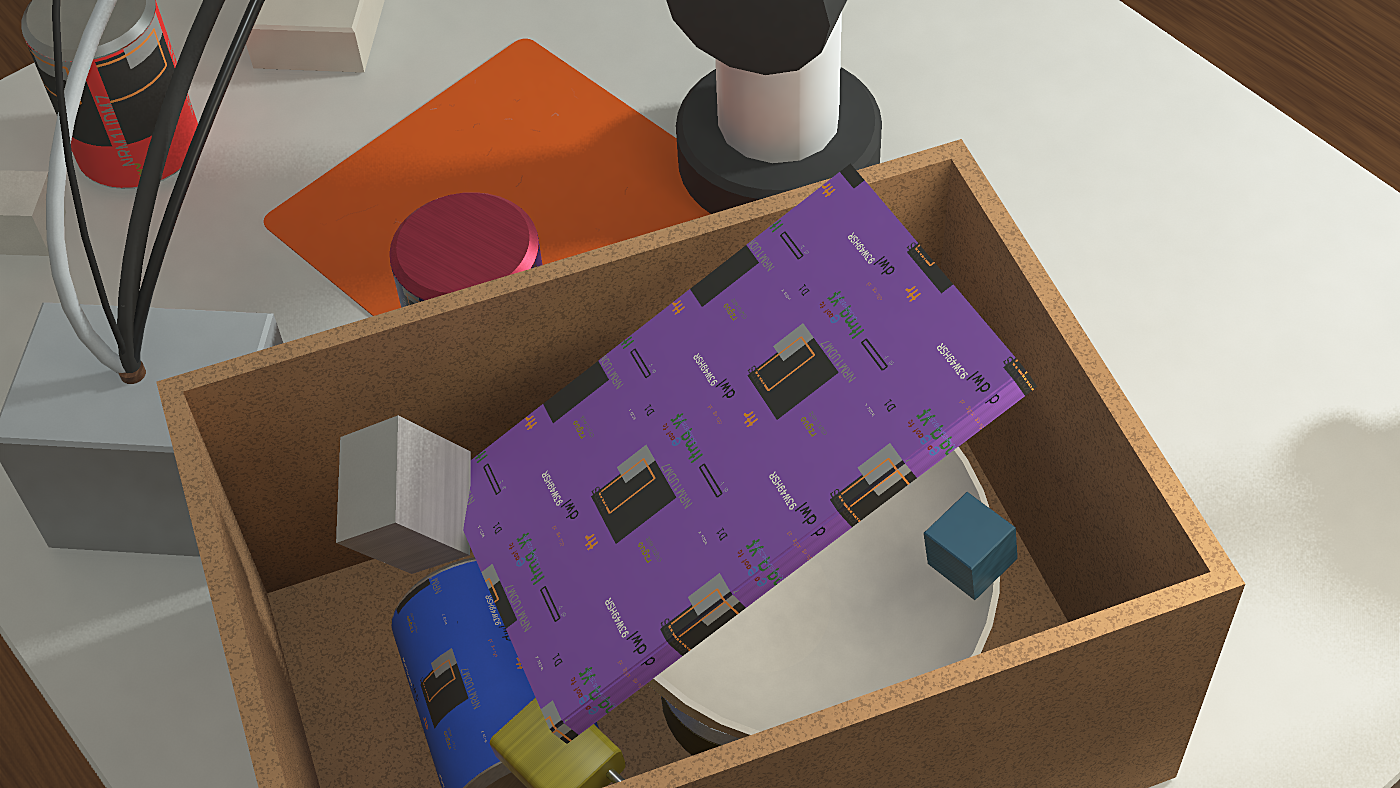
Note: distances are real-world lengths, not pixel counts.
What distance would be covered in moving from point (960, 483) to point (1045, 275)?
10.2 centimetres

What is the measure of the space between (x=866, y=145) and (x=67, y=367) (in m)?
0.45

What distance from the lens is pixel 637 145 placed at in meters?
1.14

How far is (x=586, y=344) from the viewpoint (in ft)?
2.96

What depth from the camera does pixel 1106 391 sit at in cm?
81.1

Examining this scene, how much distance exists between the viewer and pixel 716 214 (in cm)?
87.9

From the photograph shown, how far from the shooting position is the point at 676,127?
1.11 m

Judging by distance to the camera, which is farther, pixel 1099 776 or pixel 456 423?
pixel 456 423

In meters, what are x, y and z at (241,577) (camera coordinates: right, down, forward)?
(-0.196, 0.078, 0.826)

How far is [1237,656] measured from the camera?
926 millimetres

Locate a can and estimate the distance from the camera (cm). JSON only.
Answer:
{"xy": [113, 86], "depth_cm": 107.2}

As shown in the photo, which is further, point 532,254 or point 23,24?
point 23,24

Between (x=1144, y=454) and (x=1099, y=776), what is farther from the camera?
(x=1099, y=776)

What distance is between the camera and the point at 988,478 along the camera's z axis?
98.6cm

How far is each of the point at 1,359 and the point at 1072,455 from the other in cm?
58.9

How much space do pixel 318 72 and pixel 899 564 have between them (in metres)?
0.52

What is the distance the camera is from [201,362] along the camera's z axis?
93.5 centimetres

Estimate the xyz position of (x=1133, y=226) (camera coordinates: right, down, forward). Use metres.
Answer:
(0.245, -0.095, 1.093)
